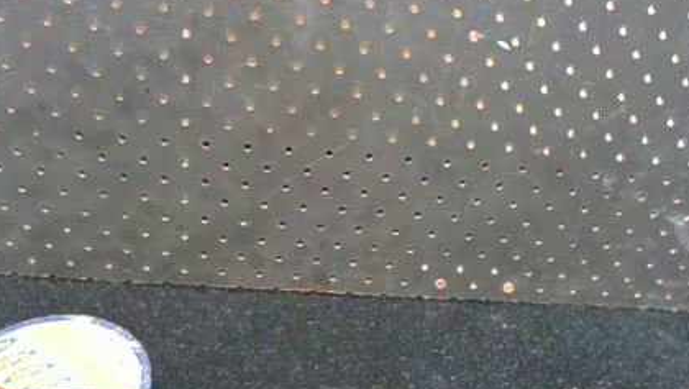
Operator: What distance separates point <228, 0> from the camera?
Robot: 11.5 in
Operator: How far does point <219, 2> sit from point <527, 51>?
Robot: 6.8 in
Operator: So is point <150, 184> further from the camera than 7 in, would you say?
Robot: yes
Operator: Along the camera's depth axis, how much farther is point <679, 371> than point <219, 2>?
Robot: 2.3 in
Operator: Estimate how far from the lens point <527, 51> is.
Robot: 12.4 in
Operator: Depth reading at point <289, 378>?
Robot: 11.8 in
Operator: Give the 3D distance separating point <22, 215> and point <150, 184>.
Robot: 3.5 in
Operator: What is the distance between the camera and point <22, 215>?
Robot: 13.2 in
